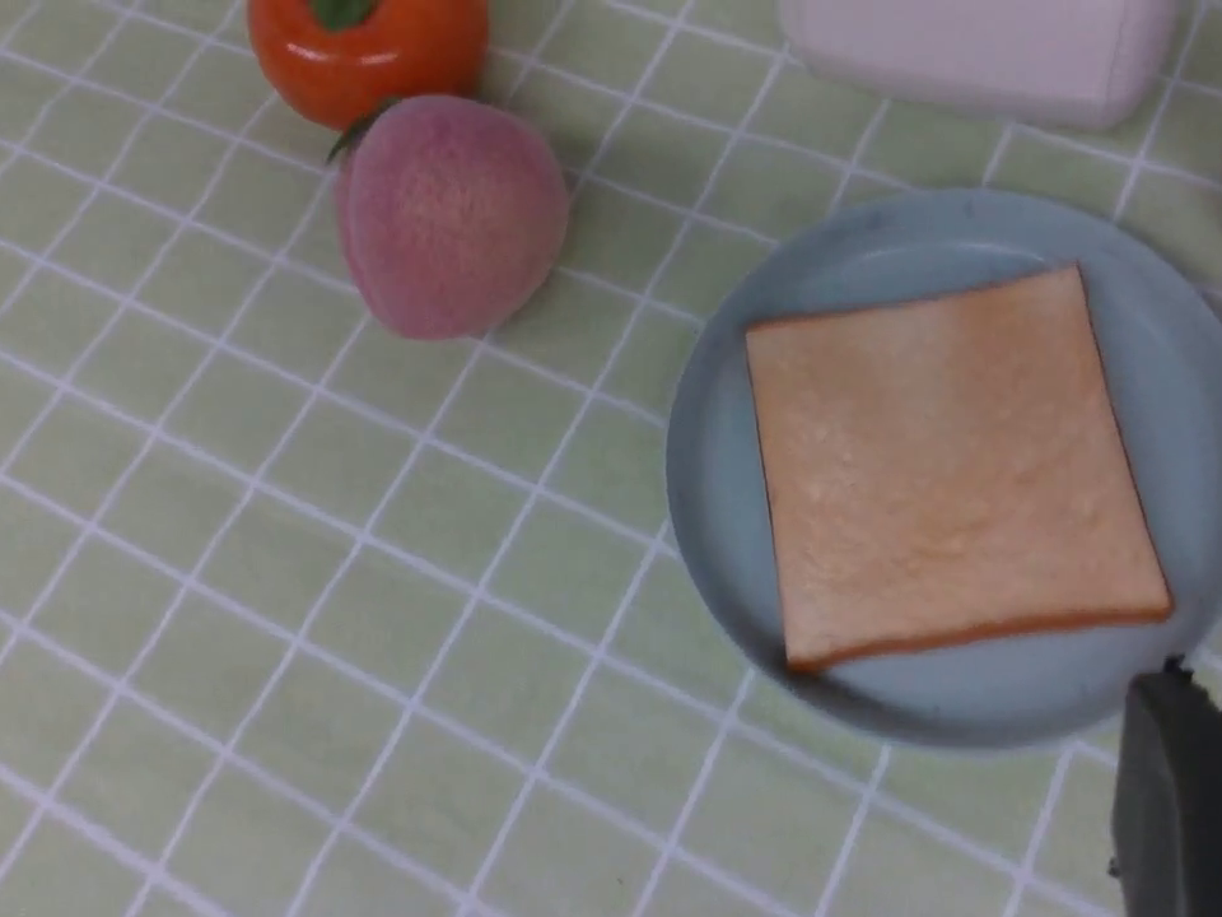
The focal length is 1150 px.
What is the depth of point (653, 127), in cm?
45.7
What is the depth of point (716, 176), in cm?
44.4
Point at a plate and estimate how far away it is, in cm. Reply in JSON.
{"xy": [1011, 692], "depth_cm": 34.8}
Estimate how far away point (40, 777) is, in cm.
38.9
